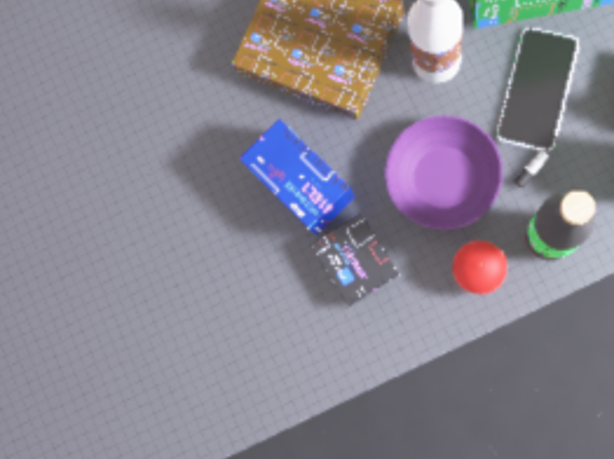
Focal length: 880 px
* **sensor-to-point at (x=490, y=197) distance:** 1.035 meters
* **farther from camera (the bottle at pixel (x=561, y=225) vs the phone at pixel (x=537, y=90)):** the phone
* **camera-to-point at (x=486, y=289) distance:** 1.006 meters
* **the point at (x=526, y=57) range from camera:** 1.071 meters
* **more remote of the point at (x=523, y=144) and the point at (x=601, y=371):** the point at (x=601, y=371)
* **nearer to lens (the point at (x=547, y=80) / the point at (x=343, y=420)):** the point at (x=547, y=80)
